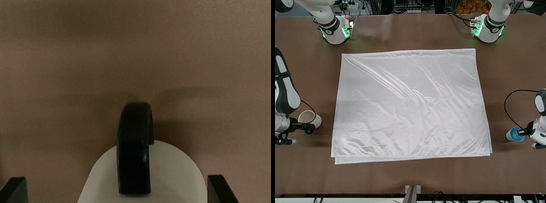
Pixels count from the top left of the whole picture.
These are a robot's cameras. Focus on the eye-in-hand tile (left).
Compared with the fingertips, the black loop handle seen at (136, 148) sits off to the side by 1.0 centimetres to the right.
